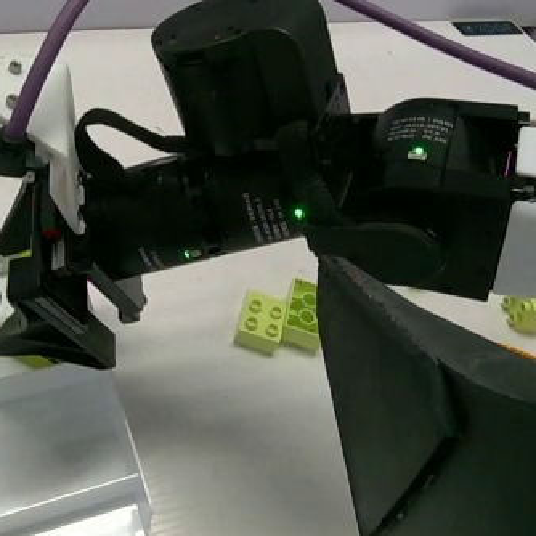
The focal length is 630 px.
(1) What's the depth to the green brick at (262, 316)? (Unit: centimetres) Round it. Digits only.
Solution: 47
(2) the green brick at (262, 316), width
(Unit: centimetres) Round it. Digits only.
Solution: 3
